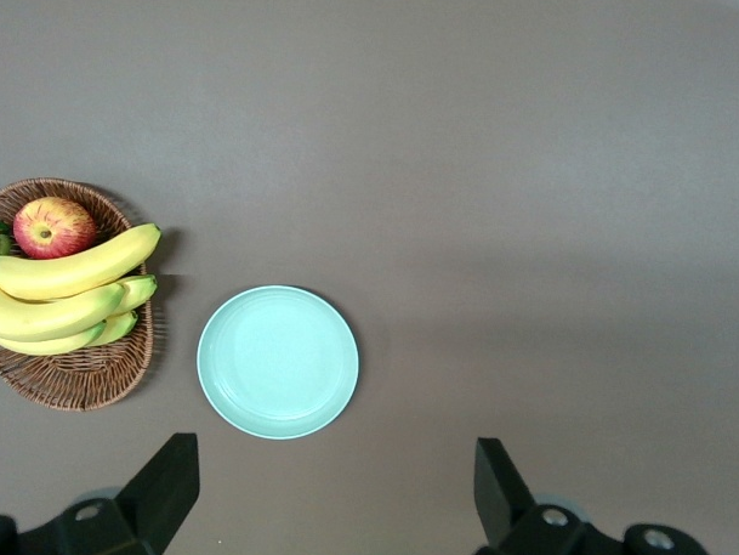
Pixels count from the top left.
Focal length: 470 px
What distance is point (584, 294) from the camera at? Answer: About 0.603 meters
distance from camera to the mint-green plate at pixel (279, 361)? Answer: About 0.598 meters
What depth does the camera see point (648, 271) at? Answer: About 0.601 meters
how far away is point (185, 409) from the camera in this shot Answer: About 0.611 meters
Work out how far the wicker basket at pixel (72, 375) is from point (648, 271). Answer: About 0.748 meters
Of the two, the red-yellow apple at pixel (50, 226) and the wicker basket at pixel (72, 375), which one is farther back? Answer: The wicker basket
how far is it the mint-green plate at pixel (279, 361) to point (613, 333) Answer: About 0.436 meters
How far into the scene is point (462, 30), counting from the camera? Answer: About 0.549 meters
